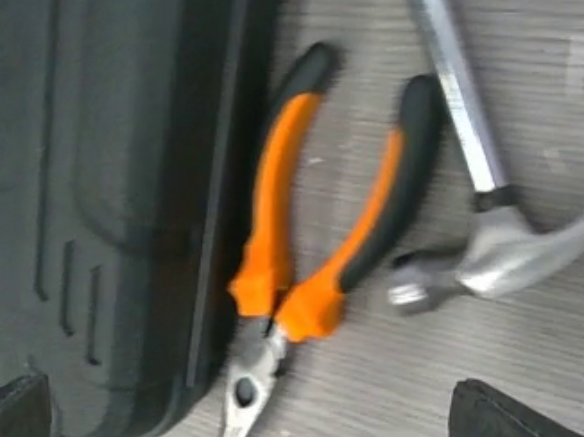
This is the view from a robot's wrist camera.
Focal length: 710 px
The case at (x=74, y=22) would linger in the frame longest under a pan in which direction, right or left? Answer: Left.
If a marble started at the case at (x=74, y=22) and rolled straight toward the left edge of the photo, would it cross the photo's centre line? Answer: No.
